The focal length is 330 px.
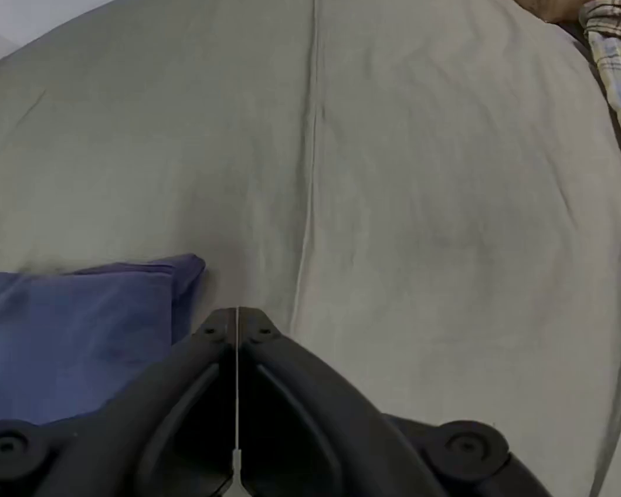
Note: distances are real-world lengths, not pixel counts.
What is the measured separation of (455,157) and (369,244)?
0.114 meters

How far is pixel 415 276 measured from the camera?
22.9 centimetres

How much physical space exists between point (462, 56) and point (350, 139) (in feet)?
0.676

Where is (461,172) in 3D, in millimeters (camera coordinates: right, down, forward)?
(130, -57, 263)

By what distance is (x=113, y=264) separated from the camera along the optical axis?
0.246m

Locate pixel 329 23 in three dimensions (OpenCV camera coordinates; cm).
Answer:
(4.0, -30.5, 39.2)

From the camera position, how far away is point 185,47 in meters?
0.407

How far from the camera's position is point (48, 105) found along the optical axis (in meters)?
0.391

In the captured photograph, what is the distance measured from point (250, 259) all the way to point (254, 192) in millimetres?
62

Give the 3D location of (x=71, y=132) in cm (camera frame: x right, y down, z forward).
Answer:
(-31.6, -14.5, 34.4)

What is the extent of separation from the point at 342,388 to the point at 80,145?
41.2cm

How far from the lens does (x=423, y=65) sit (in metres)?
0.331

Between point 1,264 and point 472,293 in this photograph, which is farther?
point 1,264

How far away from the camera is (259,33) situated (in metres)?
0.398

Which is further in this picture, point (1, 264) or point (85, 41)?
point (85, 41)

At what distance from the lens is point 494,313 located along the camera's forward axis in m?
0.212

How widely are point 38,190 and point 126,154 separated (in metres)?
0.131

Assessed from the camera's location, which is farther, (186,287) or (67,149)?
(67,149)

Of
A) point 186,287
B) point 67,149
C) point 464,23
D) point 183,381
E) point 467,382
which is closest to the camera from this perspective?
point 183,381

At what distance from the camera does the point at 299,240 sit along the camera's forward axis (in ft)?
0.807

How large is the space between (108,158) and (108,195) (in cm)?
5.9

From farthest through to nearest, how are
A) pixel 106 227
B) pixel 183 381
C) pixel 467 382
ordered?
1. pixel 106 227
2. pixel 467 382
3. pixel 183 381

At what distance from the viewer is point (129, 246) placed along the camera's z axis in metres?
0.255
